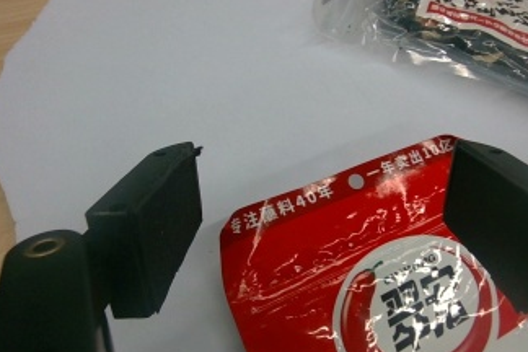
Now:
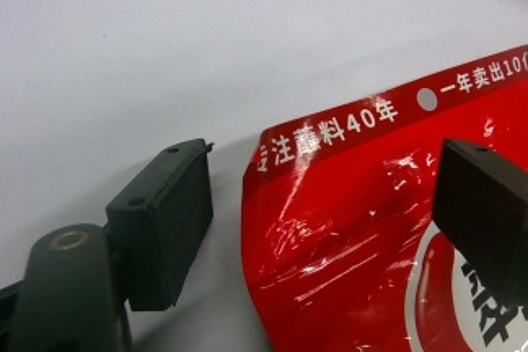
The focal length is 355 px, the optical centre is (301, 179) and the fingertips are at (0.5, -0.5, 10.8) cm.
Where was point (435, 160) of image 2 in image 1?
[362, 223]
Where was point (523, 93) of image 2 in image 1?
[441, 171]
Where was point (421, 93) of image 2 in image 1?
[351, 178]
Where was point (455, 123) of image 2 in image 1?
[378, 196]
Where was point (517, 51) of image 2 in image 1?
[432, 140]
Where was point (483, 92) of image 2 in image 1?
[403, 172]
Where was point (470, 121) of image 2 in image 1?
[391, 194]
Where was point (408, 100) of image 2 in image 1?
[341, 183]
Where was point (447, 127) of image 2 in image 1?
[371, 200]
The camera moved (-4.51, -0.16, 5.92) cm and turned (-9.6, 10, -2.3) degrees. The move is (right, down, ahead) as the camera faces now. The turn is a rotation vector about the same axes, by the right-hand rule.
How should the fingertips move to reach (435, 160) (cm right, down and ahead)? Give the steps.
Match in image 1: (362, 223)
Lens distortion: small
Without the rotation = (362, 223) rotated by (9.6, -10, 2.3) degrees = (299, 164)
Disparity in x = 299 - 435 = -136 px
Pixels from centre = 299 - 301 = -2 px
Depth = (focal length * move right - pixels from centre * move ahead) / disparity = (355 * (-4.51) - (-2) * 5.92) / (-136) = (-1601.05 - (-11.84)) / (-136) = -1589.21 / (-136) = 11.7 cm
Right of the camera = (x - centre x) * depth / focal length = (435 - 301) * 11.7 / 355 = 4.4 cm
Down from the camera = (y - centre y) * depth / focal length = (160 - 179) * 11.7 / 355 = -0.6 cm
From the fingertips = (right, down, depth) - fingertips = (4.4, -0.6, 11.7) - (0.5, -0.5, 10.8) = (3.9, -0.1, 0.9) cm
Would the fingertips close on that exact spot? maybe
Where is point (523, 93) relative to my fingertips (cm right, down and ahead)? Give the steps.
Match in image 1: (441, 171)
Lens distortion: small
Without the rotation = (441, 171) rotated by (9.6, -10, 2.3) degrees = (376, 117)
Disparity in x = 376 - 523 = -147 px
Pixels from centre = 376 - 301 = 75 px
Depth = (focal length * move right - pixels from centre * move ahead) / disparity = (355 * (-4.51) - 75 * 5.92) / (-147) = (-1601.05 - 444) / (-147) = -2045.05 / (-147) = 13.9 cm
Right of the camera = (x - centre x) * depth / focal length = (523 - 301) * 13.9 / 355 = 8.7 cm
Down from the camera = (y - centre y) * depth / focal length = (93 - 179) * 13.9 / 355 = -3.4 cm
From the fingertips = (right, down, depth) - fingertips = (8.7, -3.4, 13.9) - (0.5, -0.5, 10.8) = (8.2, -2.9, 3.1) cm
Would the fingertips close on that exact spot? no
